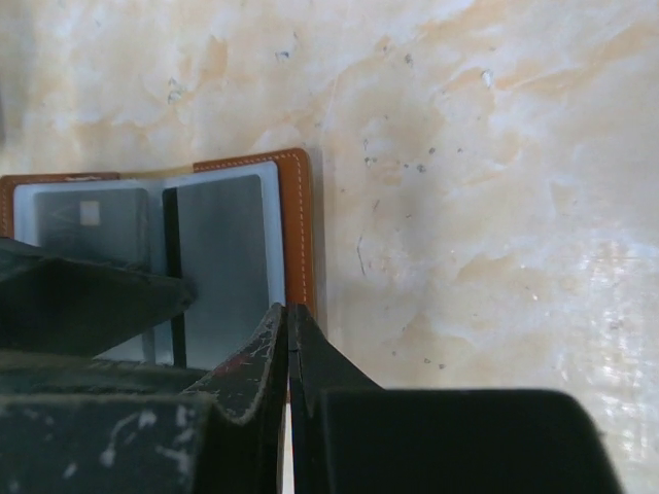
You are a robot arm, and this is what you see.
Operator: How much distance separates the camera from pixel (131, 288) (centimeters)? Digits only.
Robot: 18.1
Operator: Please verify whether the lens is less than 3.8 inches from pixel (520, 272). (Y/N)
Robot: N
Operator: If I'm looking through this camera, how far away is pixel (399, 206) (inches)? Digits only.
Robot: 6.9
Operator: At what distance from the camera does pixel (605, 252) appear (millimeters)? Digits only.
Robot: 155
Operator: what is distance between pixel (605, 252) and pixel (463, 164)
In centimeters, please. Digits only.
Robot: 5.6
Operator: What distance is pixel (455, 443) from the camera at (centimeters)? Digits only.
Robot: 3.2
